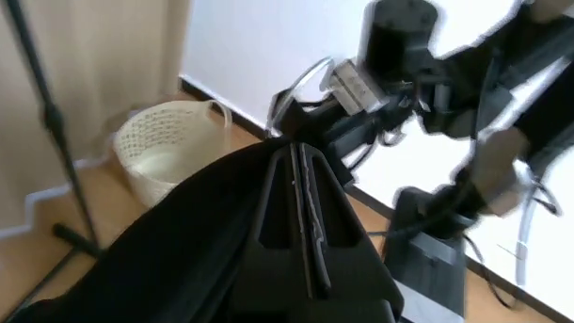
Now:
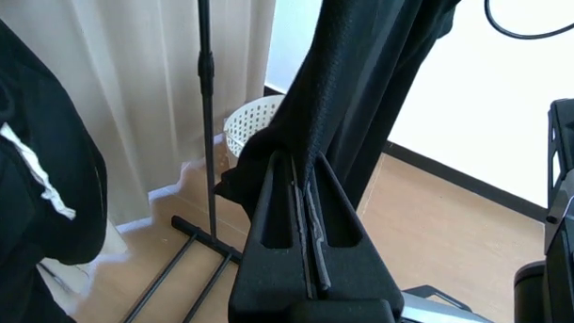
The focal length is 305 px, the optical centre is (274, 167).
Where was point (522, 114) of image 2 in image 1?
[413, 148]
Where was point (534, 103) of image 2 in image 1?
[423, 141]
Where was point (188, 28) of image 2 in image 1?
[63, 35]
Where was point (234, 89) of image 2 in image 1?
[141, 86]
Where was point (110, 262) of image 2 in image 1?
out of view
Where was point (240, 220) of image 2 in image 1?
hidden
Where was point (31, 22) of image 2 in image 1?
out of view
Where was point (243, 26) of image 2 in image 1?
[148, 24]
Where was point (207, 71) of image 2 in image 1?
[50, 127]
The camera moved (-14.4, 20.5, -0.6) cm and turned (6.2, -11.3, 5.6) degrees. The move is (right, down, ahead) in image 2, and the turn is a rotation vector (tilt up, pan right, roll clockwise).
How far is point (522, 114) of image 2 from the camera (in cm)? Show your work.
Same point in image 1: (413, 148)
Lens distortion: small
With the camera's turn undone = (413, 148) rotated by (-6.2, 11.3, -5.6) degrees = (492, 163)
Disparity in y = 163 - 114 = 49 px
Pixels from centre = 163 - 167 = -4 px
Depth = (focal length * move down - pixels from centre * move ahead) / disparity = (305 * 20.5 - (-4) * (-0.6)) / 49 = (6252.5 - 2.4) / 49 = 6250.1 / 49 = 127.6 cm
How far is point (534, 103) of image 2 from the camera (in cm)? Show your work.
Same point in image 1: (423, 141)
Lens distortion: small
With the camera's turn undone = (423, 141) rotated by (-6.2, 11.3, -5.6) degrees = (503, 154)
Disparity in y = 154 - 103 = 51 px
Pixels from centre = 154 - 167 = -13 px
Depth = (focal length * move down - pixels from centre * move ahead) / disparity = (305 * 20.5 - (-13) * (-0.6)) / 51 = (6252.5 - 7.8) / 51 = 6244.7 / 51 = 122.4 cm
